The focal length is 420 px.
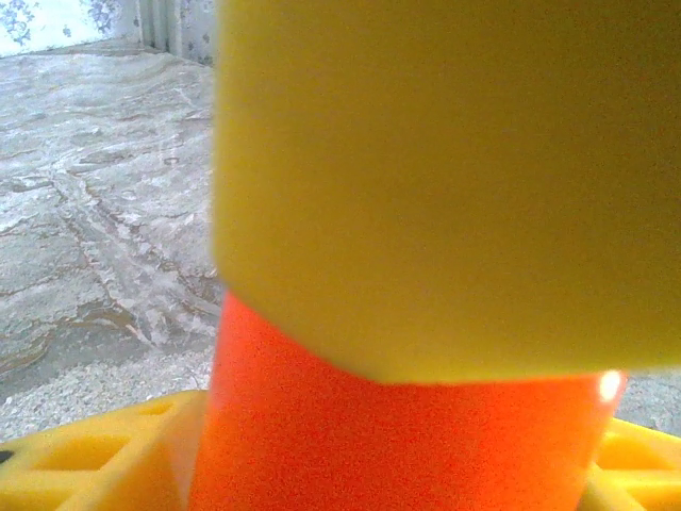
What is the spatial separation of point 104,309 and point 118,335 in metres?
0.022

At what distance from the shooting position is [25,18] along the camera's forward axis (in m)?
0.466

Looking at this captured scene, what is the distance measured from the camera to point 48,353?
20.6cm

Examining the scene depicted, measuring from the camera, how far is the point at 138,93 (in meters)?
0.455

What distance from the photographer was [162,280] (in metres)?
0.258

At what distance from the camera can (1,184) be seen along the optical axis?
0.294 meters

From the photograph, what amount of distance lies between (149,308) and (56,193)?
0.136m

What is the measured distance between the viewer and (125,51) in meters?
0.542

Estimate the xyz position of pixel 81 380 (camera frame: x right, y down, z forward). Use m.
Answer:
(-0.127, 0.060, 0.199)

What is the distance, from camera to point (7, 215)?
10.73 inches

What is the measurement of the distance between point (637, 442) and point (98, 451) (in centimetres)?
8.8

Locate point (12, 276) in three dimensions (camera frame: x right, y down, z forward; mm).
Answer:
(-191, 12, 237)

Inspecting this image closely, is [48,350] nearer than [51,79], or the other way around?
[48,350]

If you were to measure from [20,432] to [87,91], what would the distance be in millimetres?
381

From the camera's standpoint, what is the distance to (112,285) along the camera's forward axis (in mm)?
247

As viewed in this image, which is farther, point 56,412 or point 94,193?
point 94,193

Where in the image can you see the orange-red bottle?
[404,447]

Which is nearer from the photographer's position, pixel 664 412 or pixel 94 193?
pixel 664 412
